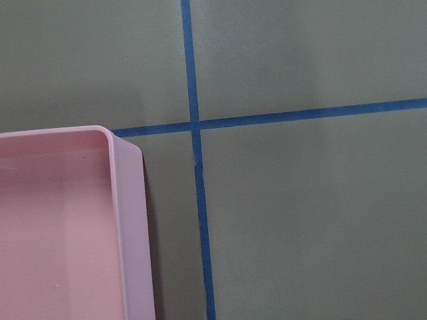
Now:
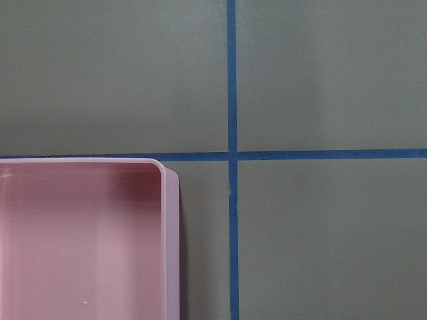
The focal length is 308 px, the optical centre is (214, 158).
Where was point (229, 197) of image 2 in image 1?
[194, 167]
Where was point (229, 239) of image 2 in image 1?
[197, 211]
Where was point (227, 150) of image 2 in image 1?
[189, 120]
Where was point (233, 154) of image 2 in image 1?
[195, 123]
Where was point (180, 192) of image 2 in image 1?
[145, 166]
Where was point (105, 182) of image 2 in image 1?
[68, 162]
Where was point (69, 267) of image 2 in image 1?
[38, 251]
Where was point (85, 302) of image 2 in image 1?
[57, 285]
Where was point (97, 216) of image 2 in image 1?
[63, 197]
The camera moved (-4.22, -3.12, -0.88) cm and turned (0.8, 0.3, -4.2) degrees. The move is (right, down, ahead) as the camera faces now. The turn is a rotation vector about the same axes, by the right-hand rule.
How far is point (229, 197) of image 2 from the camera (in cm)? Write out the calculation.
Same point in image 1: (194, 167)
Lens distortion: small
With the camera's turn undone = (194, 167) rotated by (-0.8, -0.3, 4.2) degrees = (192, 170)
Disparity in x = 192 - 229 = -37 px
Pixels from centre = 192 - 214 = -22 px
Depth = (focal length × move right - pixels from centre × move ahead) / disparity = (308 × (-4.22) - (-22) × (-0.88)) / (-37) = (-1299.76 - 19.36) / (-37) = -1319.12 / (-37) = 35.7 cm
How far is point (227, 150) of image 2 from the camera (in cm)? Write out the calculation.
Same point in image 1: (189, 120)
Lens distortion: small
With the camera's turn undone = (189, 120) rotated by (-0.8, -0.3, 4.2) degrees = (190, 123)
Disparity in x = 190 - 227 = -37 px
Pixels from centre = 190 - 214 = -24 px
Depth = (focal length × move right - pixels from centre × move ahead) / disparity = (308 × (-4.22) - (-24) × (-0.88)) / (-37) = (-1299.76 - 21.12) / (-37) = -1320.88 / (-37) = 35.7 cm
